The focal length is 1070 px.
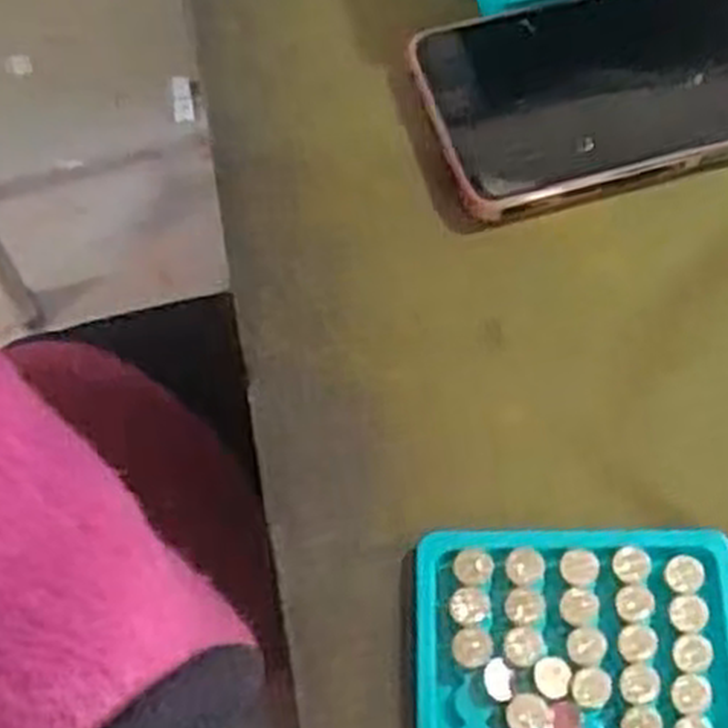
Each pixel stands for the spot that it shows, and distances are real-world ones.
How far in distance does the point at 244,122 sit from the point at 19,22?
0.947 meters

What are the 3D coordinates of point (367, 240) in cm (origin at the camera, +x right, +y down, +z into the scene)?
(0.2, -4.2, 36.7)

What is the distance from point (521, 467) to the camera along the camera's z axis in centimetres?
33.2

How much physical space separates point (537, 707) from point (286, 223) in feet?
0.594

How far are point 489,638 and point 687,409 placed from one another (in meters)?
0.099

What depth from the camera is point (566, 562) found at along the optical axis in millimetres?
311

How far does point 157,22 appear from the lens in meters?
1.172

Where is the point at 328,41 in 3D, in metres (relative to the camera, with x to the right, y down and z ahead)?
(-0.012, -0.118, 0.396)

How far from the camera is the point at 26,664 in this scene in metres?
0.224

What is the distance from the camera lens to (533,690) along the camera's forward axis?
0.297 metres

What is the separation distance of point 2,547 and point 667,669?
7.12 inches

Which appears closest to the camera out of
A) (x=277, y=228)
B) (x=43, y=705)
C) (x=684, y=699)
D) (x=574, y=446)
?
(x=43, y=705)

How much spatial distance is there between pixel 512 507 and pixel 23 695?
0.155m

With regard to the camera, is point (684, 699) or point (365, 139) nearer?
point (684, 699)

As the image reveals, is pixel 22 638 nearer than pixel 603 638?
Yes

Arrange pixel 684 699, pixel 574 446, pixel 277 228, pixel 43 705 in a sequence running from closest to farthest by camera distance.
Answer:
pixel 43 705 → pixel 684 699 → pixel 574 446 → pixel 277 228

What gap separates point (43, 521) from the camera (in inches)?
9.66

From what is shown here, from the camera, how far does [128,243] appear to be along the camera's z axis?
120.9 cm

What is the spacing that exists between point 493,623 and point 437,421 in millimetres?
69

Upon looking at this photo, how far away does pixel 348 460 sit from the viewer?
337 mm

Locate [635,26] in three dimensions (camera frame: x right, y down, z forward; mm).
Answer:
(109, -135, 417)

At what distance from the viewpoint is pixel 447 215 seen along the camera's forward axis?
366 millimetres

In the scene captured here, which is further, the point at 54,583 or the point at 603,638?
the point at 603,638
